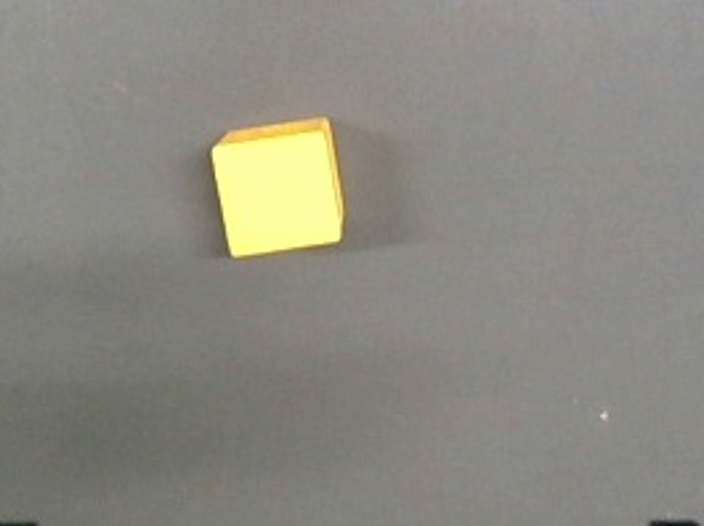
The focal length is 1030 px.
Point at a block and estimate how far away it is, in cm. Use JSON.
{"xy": [274, 171], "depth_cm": 44.3}
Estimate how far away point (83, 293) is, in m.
0.505
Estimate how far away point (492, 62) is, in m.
0.489
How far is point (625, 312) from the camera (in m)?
0.514
